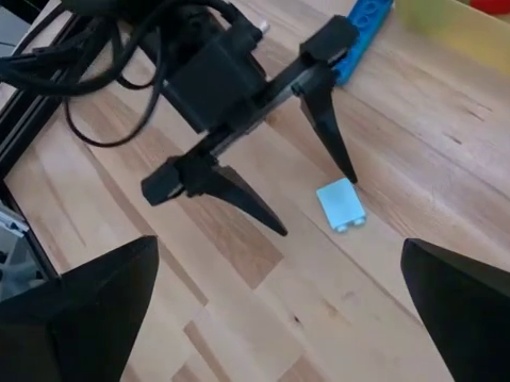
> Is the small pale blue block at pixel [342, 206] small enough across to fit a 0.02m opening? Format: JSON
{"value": false}
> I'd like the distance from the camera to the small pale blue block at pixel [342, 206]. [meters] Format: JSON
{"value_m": 0.312}
